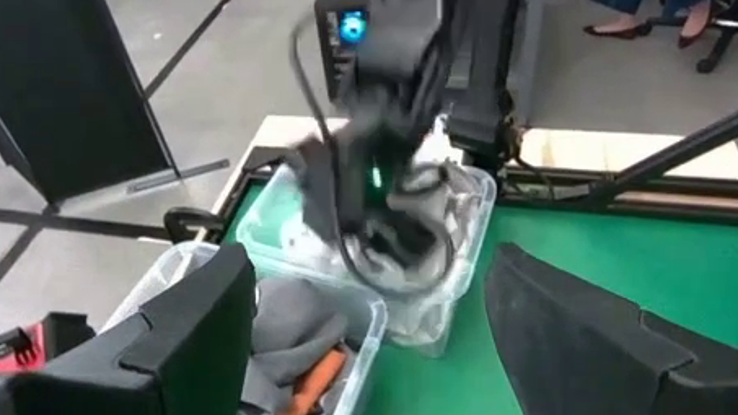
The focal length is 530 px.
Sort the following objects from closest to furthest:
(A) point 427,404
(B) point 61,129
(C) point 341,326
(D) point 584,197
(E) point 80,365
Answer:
(E) point 80,365 → (C) point 341,326 → (A) point 427,404 → (D) point 584,197 → (B) point 61,129

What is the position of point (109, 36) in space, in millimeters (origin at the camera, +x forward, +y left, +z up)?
(1639, 856, 565)

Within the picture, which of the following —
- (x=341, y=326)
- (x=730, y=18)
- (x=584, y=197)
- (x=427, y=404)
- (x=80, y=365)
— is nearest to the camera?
(x=80, y=365)

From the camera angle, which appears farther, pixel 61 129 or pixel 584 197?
pixel 61 129

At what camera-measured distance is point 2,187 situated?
7.265ft

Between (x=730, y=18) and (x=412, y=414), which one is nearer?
(x=412, y=414)

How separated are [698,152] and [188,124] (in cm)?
215.0

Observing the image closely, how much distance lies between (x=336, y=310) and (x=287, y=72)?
2.296 m

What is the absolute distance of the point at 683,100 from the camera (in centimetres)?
222.2

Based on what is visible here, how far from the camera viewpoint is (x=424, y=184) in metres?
0.584

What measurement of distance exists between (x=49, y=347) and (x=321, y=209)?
1.029 metres

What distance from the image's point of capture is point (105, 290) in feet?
5.745

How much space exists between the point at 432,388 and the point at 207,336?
22.26 inches

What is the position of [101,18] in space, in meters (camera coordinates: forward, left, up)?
(1.591, 0.861, 0.608)

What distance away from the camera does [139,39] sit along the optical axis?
3.043 metres

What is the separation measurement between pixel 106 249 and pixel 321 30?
4.046 ft

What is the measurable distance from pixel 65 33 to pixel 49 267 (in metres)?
0.853

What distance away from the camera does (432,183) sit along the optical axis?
1.952ft

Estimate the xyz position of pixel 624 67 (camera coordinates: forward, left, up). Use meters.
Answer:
(2.417, -1.131, 0.626)

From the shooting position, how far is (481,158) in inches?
29.24

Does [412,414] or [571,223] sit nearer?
[412,414]

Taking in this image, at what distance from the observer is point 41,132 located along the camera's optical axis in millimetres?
1799

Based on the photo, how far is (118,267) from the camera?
5.979 ft
